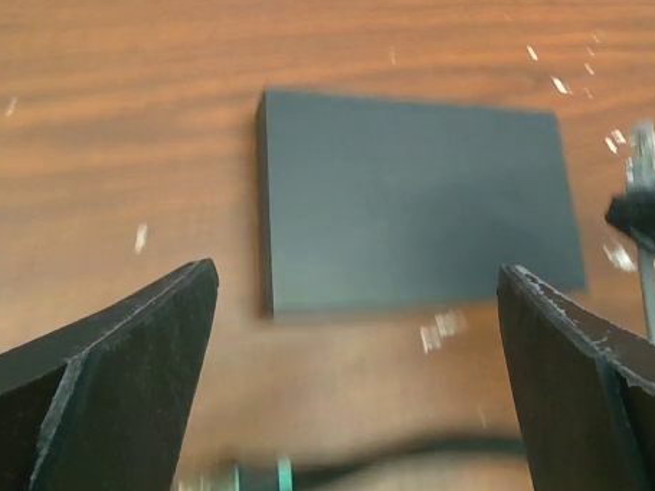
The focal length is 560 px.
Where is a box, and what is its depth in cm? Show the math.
Pixel: (413, 202)
Edges: (411, 100), (425, 306)
Size in the image = sqrt((425 - 411)^2 + (306 - 100)^2) = 206 px
Real size: about 9.7 cm
Depth = focal length * real size / size in the image = 560 * 9.7 / 206 = 26.4 cm
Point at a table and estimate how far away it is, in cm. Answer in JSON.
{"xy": [134, 7], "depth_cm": 26.1}
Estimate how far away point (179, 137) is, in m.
0.25
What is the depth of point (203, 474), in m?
0.22
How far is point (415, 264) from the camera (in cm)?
24.9
